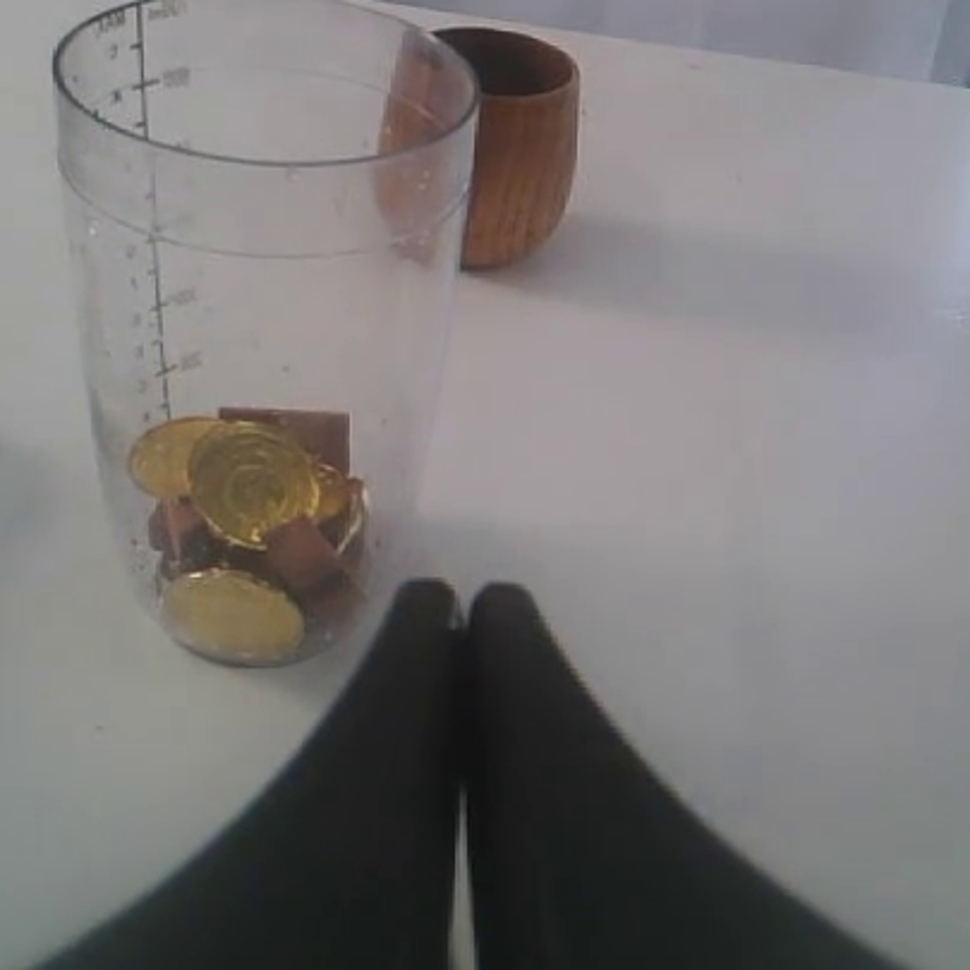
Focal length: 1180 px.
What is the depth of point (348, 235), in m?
0.23
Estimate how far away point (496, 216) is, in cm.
45.5
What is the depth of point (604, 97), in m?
0.64
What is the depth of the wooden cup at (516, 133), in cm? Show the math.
True size ~ 8.8 cm
Edge pixels: (505, 32), (530, 255)
Apparent size = sqrt((530 - 505)**2 + (255 - 32)**2) = 224 px
Depth = focal length * true size / apparent size = 1180 * 8.8 / 224 = 46.4 cm
